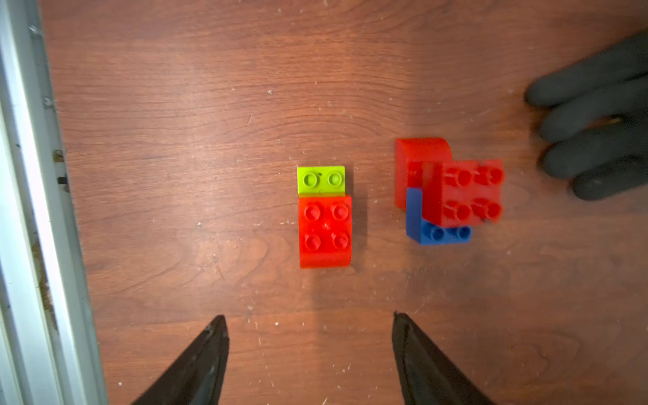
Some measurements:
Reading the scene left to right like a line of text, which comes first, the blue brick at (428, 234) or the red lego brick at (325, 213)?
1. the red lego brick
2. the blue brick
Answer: 1
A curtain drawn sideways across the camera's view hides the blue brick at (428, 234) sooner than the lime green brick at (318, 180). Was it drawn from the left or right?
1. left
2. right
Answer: 2
